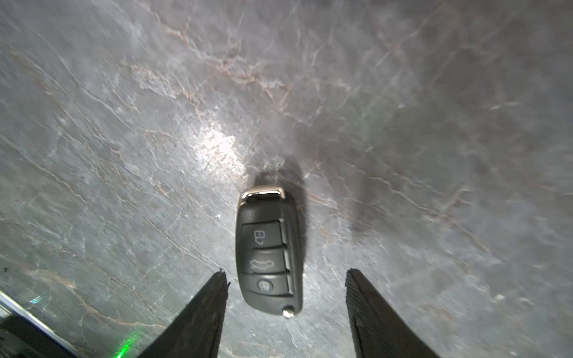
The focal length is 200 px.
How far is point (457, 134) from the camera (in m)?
0.086
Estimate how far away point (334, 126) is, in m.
0.089
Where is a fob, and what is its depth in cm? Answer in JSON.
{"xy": [267, 242], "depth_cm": 9.3}
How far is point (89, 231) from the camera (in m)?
0.124
